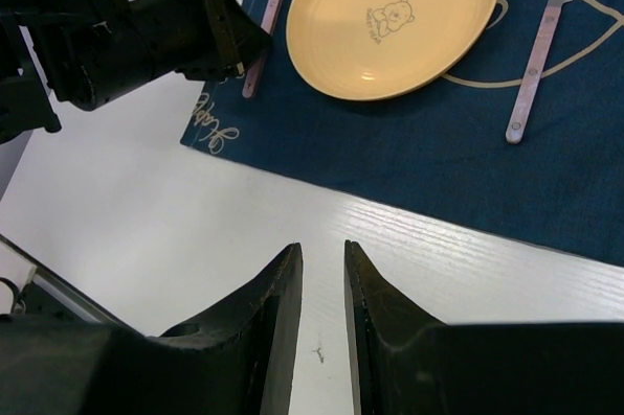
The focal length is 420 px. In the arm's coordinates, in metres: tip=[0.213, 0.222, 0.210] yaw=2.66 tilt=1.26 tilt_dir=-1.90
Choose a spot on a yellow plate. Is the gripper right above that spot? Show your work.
Yellow plate: pixel (384, 17)
Spot straight below the gripper: (439, 301)
Gap right in the picture ≈ -0.022 m
Gap up in the picture ≈ 0.259 m
Picture right, in the arm's axes = (cos(yaw), sin(yaw)) = (cos(2.66), sin(2.66)) = (-0.886, 0.463)
Picture up, in the arm's axes = (-sin(yaw), cos(yaw)) = (-0.463, -0.886)
Move = gap right × picture right + gap up × picture up = -0.022 × (-0.886, 0.463) + 0.259 × (-0.463, -0.886) = (-0.100, -0.240) m
New position = tip + move = (0.213, 0.222) + (-0.100, -0.240) = (0.113, -0.018) m
Distance to move = √((-0.100)² + (-0.240)²) = 0.260 m
Lined up (within 0.02 m)? 0.260 ≥ 0.02, so no
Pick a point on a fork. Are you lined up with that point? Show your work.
Fork: pixel (257, 67)
Spot straight below the gripper: (439, 301)
Gap right in the picture ≈ -0.165 m
Gap up in the picture ≈ 0.250 m
Picture right, in the arm's axes = (cos(yaw), sin(yaw)) = (cos(2.66), sin(2.66)) = (-0.886, 0.463)
Picture up, in the arm's axes = (-sin(yaw), cos(yaw)) = (-0.463, -0.886)
Move = gap right × picture right + gap up × picture up = -0.165 × (-0.886, 0.463) + 0.250 × (-0.463, -0.886) = (0.030, -0.298) m
New position = tip + move = (0.213, 0.222) + (0.030, -0.298) = (0.243, -0.076) m
Distance to move = √(0.030² + (-0.298)²) = 0.300 m
Lined up (within 0.02 m)? 0.300 ≥ 0.02, so no
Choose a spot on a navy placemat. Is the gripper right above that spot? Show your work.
Navy placemat: pixel (582, 189)
Spot straight below the gripper: (439, 301)
Gap right in the picture ≈ 0.107 m
Gap up in the picture ≈ 0.068 m
Picture right, in the arm's axes = (cos(yaw), sin(yaw)) = (cos(2.66), sin(2.66)) = (-0.886, 0.463)
Picture up, in the arm's axes = (-sin(yaw), cos(yaw)) = (-0.463, -0.886)
Move = gap right × picture right + gap up × picture up = 0.107 × (-0.886, 0.463) + 0.068 × (-0.463, -0.886) = (-0.126, -0.011) m
New position = tip + move = (0.213, 0.222) + (-0.126, -0.011) = (0.087, 0.211) m
Distance to move = √((-0.126)² + (-0.011)²) = 0.126 m
Lined up (within 0.02 m)? 0.126 ≥ 0.02, so no
